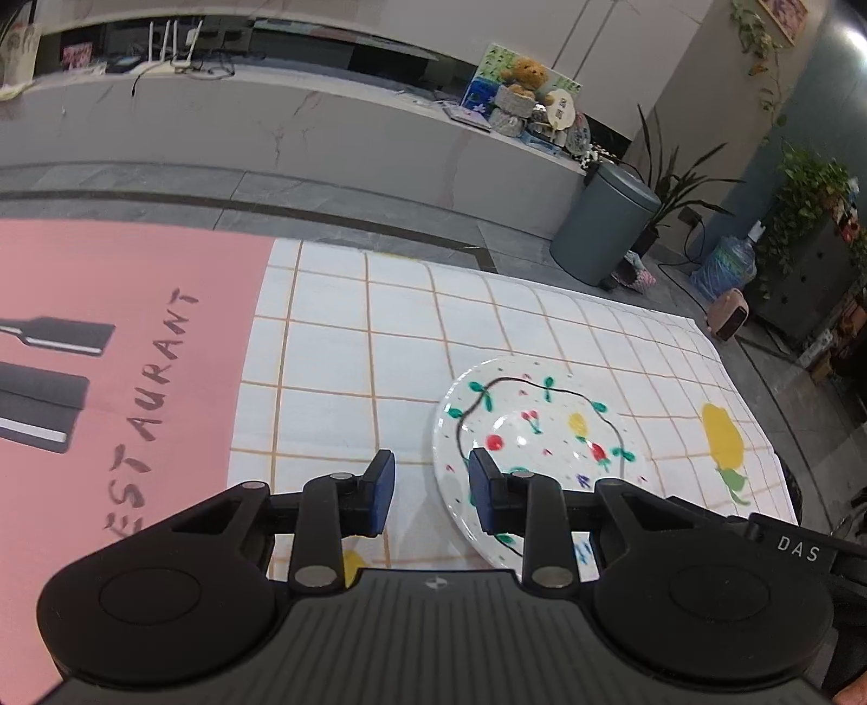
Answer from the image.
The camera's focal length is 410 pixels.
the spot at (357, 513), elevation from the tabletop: 7 cm
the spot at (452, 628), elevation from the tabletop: 11 cm
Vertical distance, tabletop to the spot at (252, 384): 0 cm
